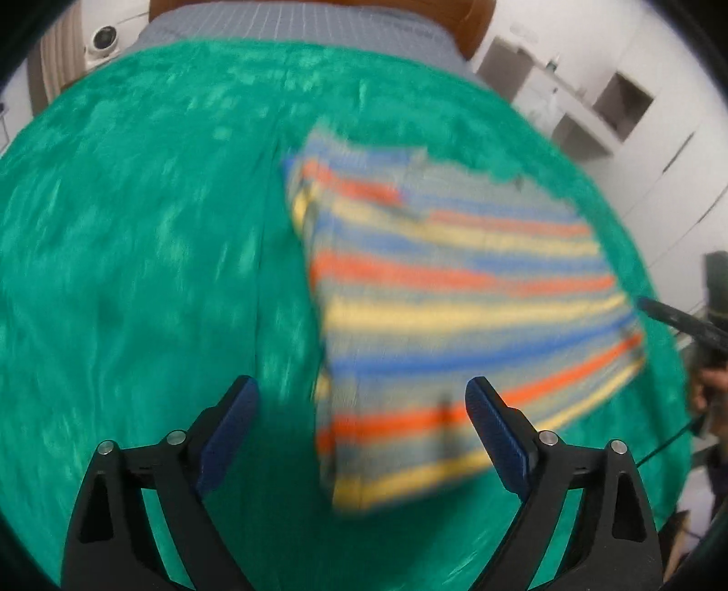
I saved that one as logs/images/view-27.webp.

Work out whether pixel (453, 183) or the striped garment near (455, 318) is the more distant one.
Pixel (453, 183)
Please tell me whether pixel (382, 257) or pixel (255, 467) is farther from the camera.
Pixel (382, 257)
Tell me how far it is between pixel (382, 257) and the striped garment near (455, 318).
~5.8 centimeters
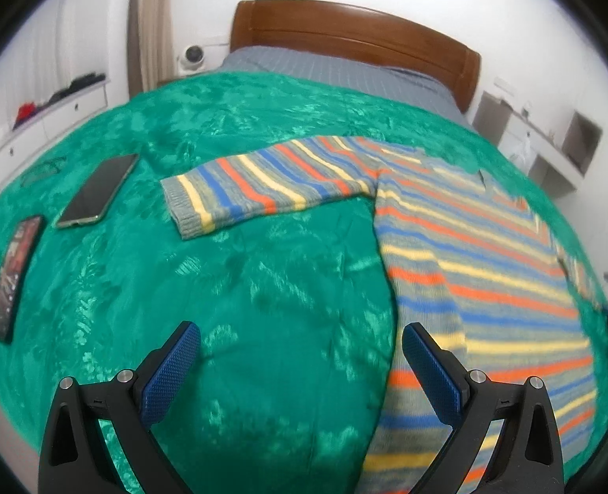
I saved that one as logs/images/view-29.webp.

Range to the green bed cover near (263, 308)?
~14.6 centimeters
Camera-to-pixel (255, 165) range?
~25.9 centimeters
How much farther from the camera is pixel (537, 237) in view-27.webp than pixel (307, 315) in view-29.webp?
9.6 centimeters
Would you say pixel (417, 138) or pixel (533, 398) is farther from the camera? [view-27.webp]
Pixel (417, 138)
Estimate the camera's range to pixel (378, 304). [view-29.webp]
~16.1 centimeters
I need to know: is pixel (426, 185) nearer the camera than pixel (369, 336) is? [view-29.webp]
No
